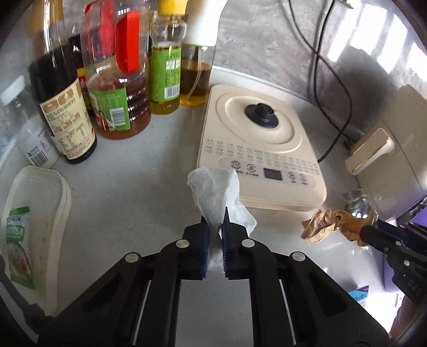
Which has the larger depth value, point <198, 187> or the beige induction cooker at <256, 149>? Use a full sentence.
Of point <198, 187> and the beige induction cooker at <256, 149>, the more distant from the viewpoint is the beige induction cooker at <256, 149>.
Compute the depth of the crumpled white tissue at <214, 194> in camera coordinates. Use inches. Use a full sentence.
The camera sees the crumpled white tissue at <214, 194> at a depth of 4.4 in.
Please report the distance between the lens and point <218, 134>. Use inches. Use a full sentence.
The estimated depth of point <218, 134> from the camera is 7.5 in.
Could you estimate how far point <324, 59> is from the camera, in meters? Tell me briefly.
Point <324, 59> has a depth from the camera of 0.201 m.
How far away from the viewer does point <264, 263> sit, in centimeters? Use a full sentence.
The estimated depth of point <264, 263> from the camera is 6.2 cm.
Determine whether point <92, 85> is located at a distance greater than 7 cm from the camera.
Yes
